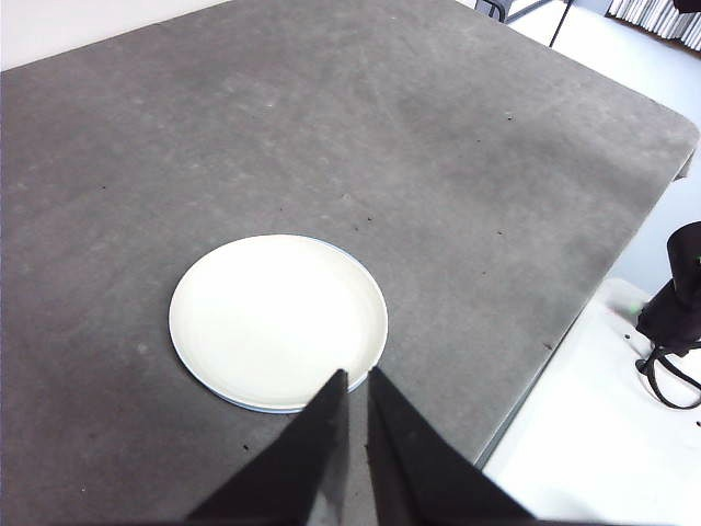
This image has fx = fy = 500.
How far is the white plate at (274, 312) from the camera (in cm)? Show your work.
Actual size: about 20.4 cm
Edge pixels: (182, 359), (375, 282)
Size in pixels = sqrt((375 - 182)^2 + (359 - 282)^2) = 208 px
Distance = focal length * actual size / size in pixels = 500 * 20.4 / 208 = 49.0 cm
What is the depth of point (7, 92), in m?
0.659
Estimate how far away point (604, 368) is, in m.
0.518
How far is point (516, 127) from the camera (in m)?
0.784
